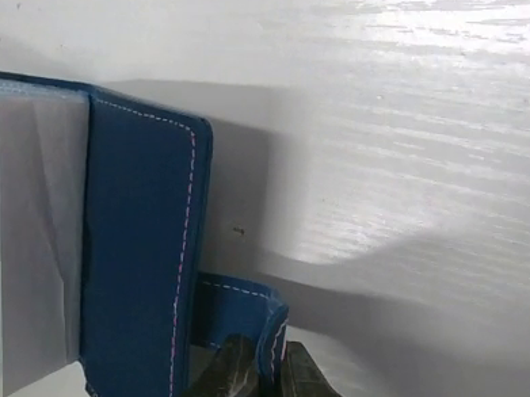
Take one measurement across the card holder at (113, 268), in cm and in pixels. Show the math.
Real span ≈ 9.7 cm
Opposite edges: (39, 375), (77, 83)
Apparent span = √((77 - 39)² + (375 - 83)²) = 294 px
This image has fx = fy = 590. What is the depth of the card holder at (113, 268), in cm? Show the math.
Depth = focal length · real span / apparent span = 590 · 9.7 / 294 = 19.5 cm
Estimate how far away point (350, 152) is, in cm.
15.0
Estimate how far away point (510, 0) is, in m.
0.122
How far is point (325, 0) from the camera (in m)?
0.145
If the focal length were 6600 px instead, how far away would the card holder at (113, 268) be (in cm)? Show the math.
Depth = focal length · real span / apparent span = 6600 · 9.7 / 294 = 217.8 cm
